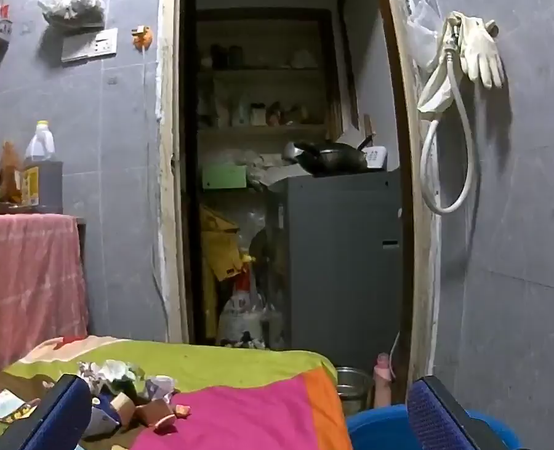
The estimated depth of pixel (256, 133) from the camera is 7.4 feet.
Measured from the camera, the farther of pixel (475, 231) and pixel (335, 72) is pixel (335, 72).
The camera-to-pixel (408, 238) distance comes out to 3.6 feet.
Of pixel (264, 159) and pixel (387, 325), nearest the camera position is pixel (387, 325).
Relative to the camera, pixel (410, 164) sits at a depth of 3.5 feet.
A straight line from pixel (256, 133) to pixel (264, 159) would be 0.6 feet long.
